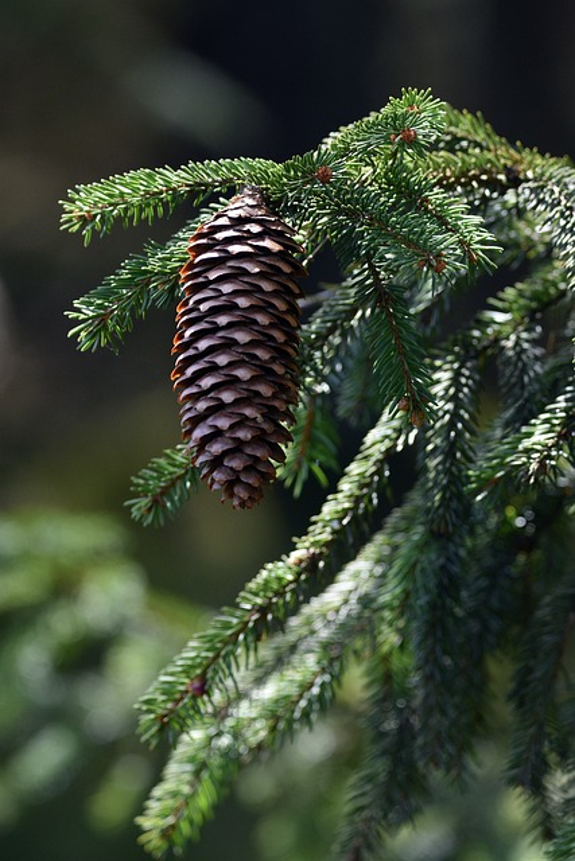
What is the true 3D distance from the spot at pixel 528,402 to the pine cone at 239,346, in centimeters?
Approx. 15.5 cm
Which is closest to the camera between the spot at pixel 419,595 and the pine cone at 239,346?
The pine cone at 239,346
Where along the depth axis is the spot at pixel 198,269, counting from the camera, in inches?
Approx. 21.0 in
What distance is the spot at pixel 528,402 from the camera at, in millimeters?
Approx. 618 mm
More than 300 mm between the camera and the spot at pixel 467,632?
Yep
